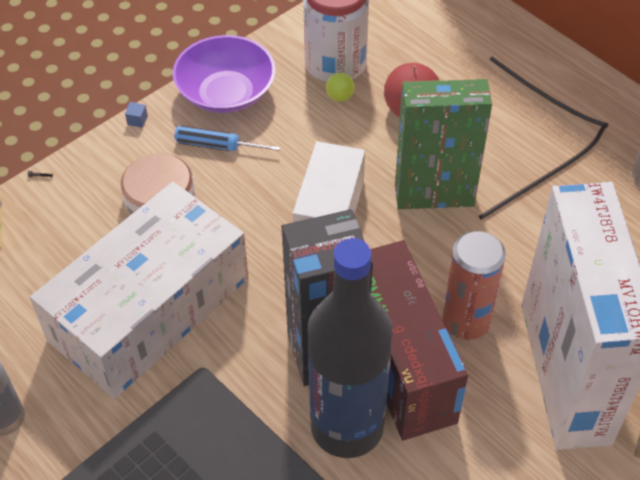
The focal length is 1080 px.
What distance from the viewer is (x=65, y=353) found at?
3.781 ft

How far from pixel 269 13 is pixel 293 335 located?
4.584 feet

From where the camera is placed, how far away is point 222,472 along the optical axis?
1069 mm

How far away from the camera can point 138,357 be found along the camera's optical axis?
1122 mm

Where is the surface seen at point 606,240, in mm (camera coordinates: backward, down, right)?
(-992, 0, 264)

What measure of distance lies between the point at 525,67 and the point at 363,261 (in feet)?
2.140

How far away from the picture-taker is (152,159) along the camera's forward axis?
128.5cm

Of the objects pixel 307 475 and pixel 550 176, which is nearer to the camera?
pixel 307 475

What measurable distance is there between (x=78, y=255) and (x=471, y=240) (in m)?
0.459

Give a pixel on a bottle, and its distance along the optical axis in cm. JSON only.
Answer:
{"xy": [349, 358], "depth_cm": 93.8}

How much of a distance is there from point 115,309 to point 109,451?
5.61 inches

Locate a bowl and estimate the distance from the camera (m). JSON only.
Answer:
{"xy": [224, 73], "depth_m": 1.414}

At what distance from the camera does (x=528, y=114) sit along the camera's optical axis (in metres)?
1.373

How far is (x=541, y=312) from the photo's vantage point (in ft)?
3.640

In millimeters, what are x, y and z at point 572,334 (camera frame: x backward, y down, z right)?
(-1000, 88, 234)

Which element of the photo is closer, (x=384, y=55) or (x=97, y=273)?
(x=97, y=273)

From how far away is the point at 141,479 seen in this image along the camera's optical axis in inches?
41.91

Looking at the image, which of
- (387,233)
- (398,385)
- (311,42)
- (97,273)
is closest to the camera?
(398,385)

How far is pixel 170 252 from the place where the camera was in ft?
3.736
